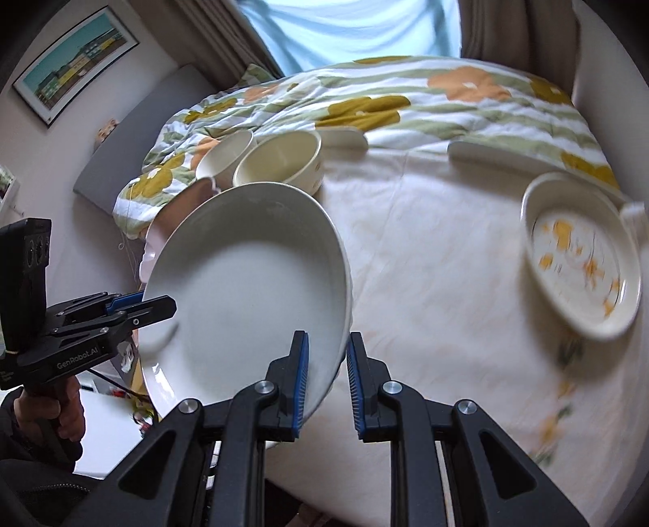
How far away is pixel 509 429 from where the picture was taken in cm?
12.2

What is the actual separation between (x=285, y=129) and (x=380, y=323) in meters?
0.762

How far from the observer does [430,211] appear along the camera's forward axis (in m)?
0.222

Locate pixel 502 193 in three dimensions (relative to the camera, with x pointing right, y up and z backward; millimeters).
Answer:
(183, 86, -200)

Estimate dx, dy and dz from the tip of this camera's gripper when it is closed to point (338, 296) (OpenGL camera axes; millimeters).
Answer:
(6, 26, 0)

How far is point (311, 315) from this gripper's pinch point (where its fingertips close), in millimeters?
18

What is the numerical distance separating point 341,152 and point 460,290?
0.221 metres

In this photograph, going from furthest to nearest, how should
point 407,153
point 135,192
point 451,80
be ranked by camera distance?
point 135,192
point 451,80
point 407,153

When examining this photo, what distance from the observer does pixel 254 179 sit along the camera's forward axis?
28.6cm

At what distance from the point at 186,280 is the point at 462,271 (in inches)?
8.91

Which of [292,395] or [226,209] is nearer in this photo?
[292,395]

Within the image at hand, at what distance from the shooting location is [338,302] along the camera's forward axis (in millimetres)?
129

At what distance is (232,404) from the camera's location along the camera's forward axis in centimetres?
6.7

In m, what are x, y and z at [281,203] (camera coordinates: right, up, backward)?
(-0.028, 0.047, -0.153)

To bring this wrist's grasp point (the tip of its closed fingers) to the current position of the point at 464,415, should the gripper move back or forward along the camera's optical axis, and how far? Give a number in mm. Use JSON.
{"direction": "back", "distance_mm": 70}

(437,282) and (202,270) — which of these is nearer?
(202,270)

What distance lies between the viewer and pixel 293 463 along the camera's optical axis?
167 millimetres

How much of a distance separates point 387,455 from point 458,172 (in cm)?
27.7

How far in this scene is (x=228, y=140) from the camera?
0.345 meters

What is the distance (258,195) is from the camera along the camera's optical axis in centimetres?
15.8

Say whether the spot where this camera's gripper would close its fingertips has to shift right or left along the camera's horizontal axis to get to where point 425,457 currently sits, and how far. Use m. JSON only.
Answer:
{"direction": "right", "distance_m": 0.023}

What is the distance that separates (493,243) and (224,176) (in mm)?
329

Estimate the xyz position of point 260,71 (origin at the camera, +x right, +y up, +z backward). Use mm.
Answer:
(-397, 1239, -1091)

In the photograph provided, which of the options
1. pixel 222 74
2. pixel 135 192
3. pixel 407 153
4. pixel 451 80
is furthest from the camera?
pixel 222 74

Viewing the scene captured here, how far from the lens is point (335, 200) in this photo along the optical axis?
10.49 inches

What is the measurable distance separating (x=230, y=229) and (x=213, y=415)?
5.32 inches

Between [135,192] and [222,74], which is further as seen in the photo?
[222,74]
